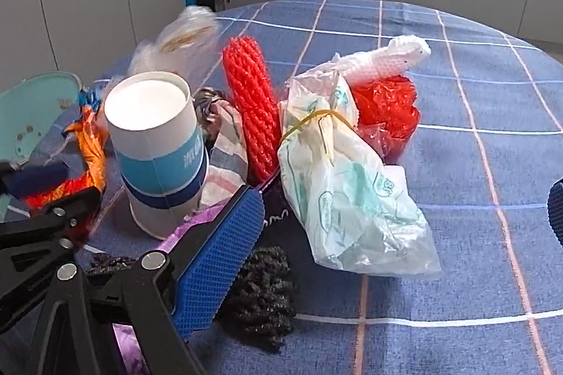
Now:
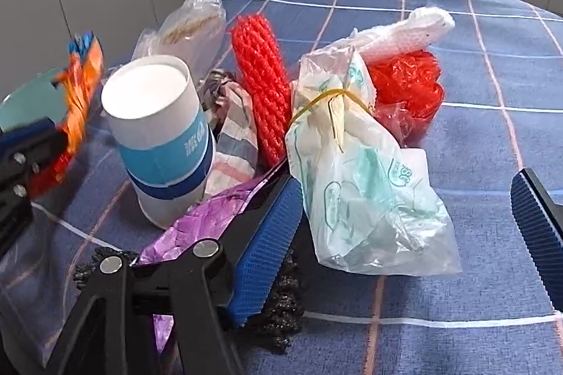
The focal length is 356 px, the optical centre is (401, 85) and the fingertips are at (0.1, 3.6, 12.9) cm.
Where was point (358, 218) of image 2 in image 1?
[349, 223]
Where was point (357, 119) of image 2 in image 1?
[344, 137]
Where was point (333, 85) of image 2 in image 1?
[321, 106]
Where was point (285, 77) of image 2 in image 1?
[273, 97]
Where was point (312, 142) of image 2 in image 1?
[304, 157]
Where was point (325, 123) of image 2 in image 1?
[316, 140]
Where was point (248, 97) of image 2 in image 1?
[238, 115]
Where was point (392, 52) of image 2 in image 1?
[372, 77]
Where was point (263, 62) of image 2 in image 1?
[253, 82]
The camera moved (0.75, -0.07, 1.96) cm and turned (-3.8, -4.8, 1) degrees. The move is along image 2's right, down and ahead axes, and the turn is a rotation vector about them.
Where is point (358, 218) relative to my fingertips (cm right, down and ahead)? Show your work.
In image 1: (349, 223)
Lens distortion: small
With the camera's turn undone = (349, 223) rotated by (3.8, 4.8, -1) degrees = (382, 196)
Parallax in x = 382 − 358 = 24 px
Pixels from centre = 382 − 401 = -19 px
Depth = (focal length × move right − pixels from centre × move ahead) / parallax = (356 × 0.75 − (-19) × 1.96) / 24 = (267 − (-37.24)) / 24 = 304.24 / 24 = 12.7 cm
Right of the camera ≈ -1.6 cm
Down from the camera ≈ 5.0 cm
From the fingertips = (right, down, depth) − fingertips = (-1.6, 5.0, 12.7) − (0.1, 3.6, 12.9) = (-1.7, 1.4, -0.2) cm
Would closing now pinch that exact spot? maybe
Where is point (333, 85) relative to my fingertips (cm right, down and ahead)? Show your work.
In image 1: (321, 106)
Lens distortion: small
With the camera's turn undone = (321, 106) rotated by (3.8, 4.8, -1) degrees = (352, 83)
Parallax in x = 352 − 333 = 19 px
Pixels from centre = 352 − 401 = -49 px
Depth = (focal length × move right − pixels from centre × move ahead) / parallax = (356 × 0.75 − (-49) × 1.96) / 19 = (267 − (-96.04)) / 19 = 363.04 / 19 = 19.1 cm
Right of the camera = (x − centre x) × depth / focal length = (333 − 401) × 19.1 / 356 = -3.6 cm
Down from the camera = (y − centre y) × depth / focal length = (85 − 85) × 19.1 / 356 = 0.0 cm
From the fingertips = (right, down, depth) − fingertips = (-3.6, 0.0, 19.1) − (0.1, 3.6, 12.9) = (-3.7, -3.6, 6.2) cm
Would closing now pinch that exact spot? no
